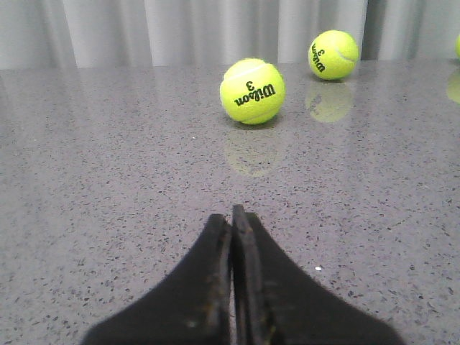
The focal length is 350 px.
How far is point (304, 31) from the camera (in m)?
0.60
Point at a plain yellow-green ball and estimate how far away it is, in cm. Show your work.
Pixel: (253, 90)
Endpoints: (252, 58), (252, 123)
Size in pixels = 123 - 58 = 65 px
Actual size ≈ 6.6 cm
Distance from the camera = focal length * actual size / size in pixels = 350 * 6.6 / 65 = 35.5 cm
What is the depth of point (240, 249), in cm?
10.1
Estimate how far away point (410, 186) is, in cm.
26.0
